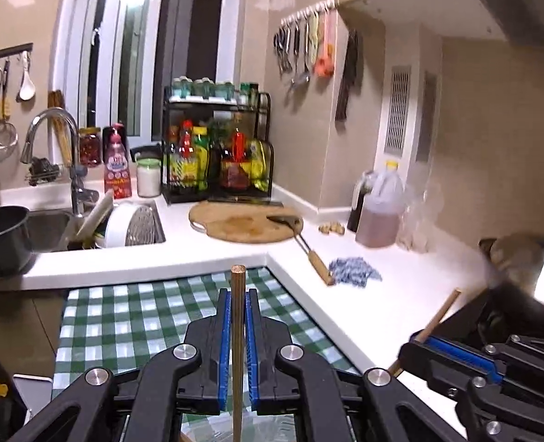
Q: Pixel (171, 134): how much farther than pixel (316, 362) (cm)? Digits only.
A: 87.8
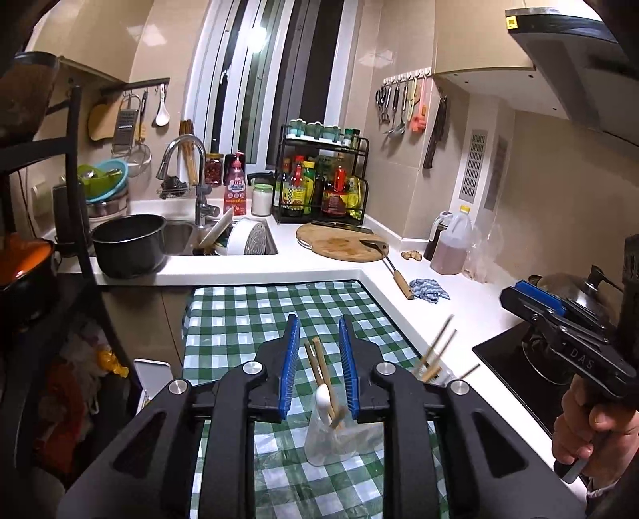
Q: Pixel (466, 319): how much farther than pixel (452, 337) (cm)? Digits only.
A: 9.9
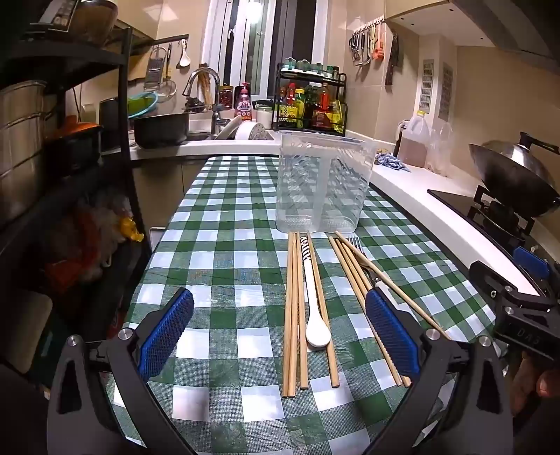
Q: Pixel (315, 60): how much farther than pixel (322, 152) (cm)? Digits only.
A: 78.8
